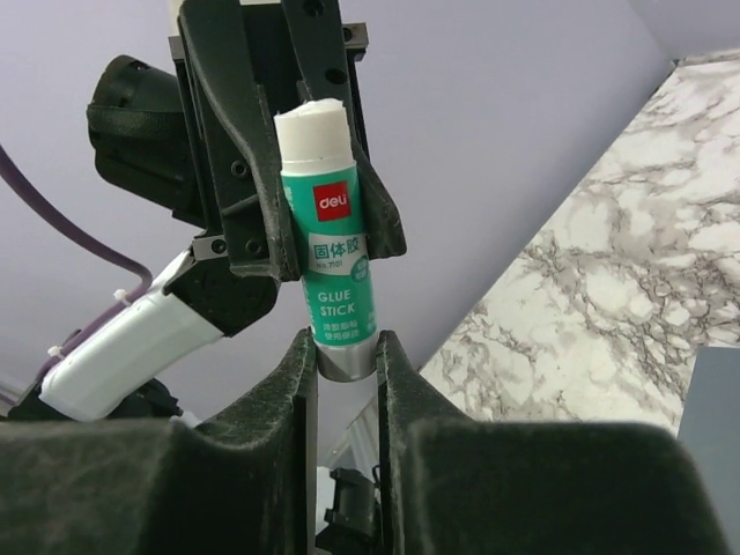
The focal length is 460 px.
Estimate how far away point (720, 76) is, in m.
0.605
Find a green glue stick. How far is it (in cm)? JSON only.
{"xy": [319, 170], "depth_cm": 10.6}
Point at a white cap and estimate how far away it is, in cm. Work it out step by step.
Pixel: (315, 139)
Edges: (308, 102), (320, 173)
Span in pixels = √((320 − 308)² + (173 − 102)²) = 72 px
Actual span ≈ 1.6 cm
Distance from the camera = focal length × actual span ÷ span in pixels = 460 × 1.6 ÷ 72 = 10.2 cm
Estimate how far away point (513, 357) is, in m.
0.614
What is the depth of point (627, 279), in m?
0.540
